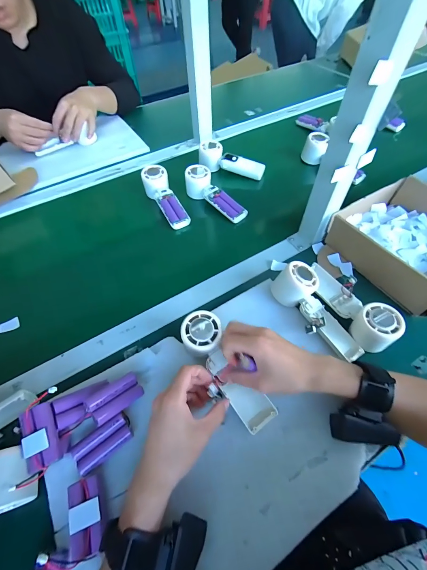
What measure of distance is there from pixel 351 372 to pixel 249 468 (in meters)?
0.17

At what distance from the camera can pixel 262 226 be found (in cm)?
130.6

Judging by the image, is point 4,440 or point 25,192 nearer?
point 4,440

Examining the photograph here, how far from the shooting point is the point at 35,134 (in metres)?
0.67

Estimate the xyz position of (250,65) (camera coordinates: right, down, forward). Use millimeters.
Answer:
(194, -1148, 1357)

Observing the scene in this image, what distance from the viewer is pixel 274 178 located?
1.16 m

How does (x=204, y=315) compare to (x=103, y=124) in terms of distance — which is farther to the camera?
(x=103, y=124)

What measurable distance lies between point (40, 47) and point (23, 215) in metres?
0.62

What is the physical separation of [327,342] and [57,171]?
725 millimetres

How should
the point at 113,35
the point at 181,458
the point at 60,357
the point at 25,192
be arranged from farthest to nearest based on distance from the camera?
the point at 113,35
the point at 25,192
the point at 60,357
the point at 181,458

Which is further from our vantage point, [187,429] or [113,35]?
[113,35]

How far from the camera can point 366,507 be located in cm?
42.3

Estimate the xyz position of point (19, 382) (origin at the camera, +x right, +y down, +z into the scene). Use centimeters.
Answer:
(-28.3, 14.2, 37.9)

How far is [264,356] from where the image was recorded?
0.30 metres

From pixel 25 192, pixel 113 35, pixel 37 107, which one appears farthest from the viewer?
pixel 113 35

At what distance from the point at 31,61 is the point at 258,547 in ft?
4.32

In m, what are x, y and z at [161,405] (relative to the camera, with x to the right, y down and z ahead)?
(-0.058, 0.133, 0.287)

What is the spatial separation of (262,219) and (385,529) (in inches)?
44.79

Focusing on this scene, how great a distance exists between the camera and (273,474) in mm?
301

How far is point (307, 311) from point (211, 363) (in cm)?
16.4

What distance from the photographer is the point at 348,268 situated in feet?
1.53

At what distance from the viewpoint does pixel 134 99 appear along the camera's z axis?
2.921ft

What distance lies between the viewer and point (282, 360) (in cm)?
30.8
